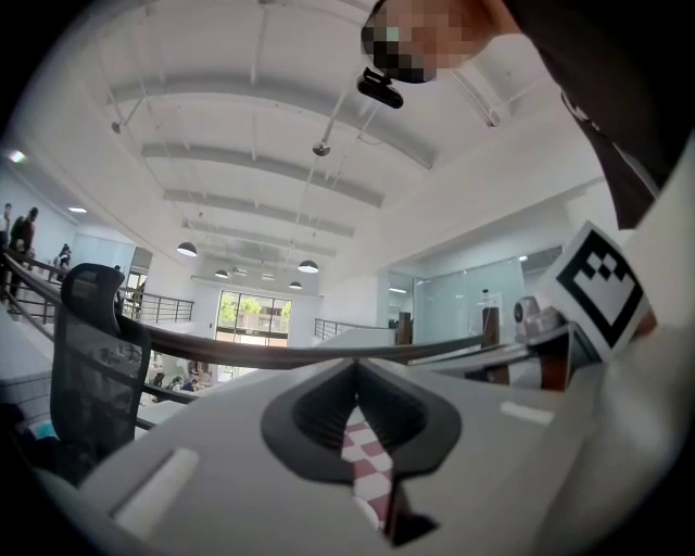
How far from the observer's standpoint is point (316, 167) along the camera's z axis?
2.748m

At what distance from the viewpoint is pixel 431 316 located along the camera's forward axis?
407.0 cm

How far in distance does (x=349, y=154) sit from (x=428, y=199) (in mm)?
1539

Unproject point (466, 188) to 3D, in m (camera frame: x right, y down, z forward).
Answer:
(1.571, -1.216, 1.812)

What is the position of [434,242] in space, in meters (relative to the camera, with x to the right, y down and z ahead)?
(1.250, -0.518, 2.275)

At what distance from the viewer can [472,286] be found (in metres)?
3.256

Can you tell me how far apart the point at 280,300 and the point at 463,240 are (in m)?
5.781

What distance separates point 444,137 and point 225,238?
617.2cm

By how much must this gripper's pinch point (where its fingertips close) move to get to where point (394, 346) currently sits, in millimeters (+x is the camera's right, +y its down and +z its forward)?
(199, 280, 626)

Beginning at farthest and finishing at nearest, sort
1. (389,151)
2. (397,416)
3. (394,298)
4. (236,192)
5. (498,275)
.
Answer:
(394,298) > (236,192) > (498,275) > (389,151) > (397,416)

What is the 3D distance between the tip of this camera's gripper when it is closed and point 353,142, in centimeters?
259.1

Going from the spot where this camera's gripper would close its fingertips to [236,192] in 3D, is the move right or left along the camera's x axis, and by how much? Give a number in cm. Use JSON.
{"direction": "left", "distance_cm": 267.3}

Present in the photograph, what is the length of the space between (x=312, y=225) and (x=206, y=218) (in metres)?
3.098

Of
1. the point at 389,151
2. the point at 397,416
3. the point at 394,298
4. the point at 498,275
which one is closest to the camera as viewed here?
the point at 397,416

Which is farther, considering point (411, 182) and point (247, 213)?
point (247, 213)

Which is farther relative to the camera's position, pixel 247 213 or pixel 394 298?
pixel 394 298

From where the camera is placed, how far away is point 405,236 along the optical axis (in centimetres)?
287.5

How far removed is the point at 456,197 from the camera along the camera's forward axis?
6.423 ft

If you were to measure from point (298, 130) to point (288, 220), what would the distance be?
2231mm

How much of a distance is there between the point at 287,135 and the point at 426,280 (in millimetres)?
4622

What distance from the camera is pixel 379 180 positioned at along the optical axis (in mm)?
2988

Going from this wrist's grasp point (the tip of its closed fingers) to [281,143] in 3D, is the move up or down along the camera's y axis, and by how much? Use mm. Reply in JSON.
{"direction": "up", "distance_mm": 2298}

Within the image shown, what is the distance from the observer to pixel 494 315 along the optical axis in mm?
1345

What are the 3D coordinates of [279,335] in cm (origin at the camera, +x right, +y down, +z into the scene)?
(-261.2, 211.3, 553.4)

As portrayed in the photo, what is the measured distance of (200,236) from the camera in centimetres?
412.0

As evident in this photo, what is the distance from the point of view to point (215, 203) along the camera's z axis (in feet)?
10.260

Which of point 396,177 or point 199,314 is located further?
point 199,314
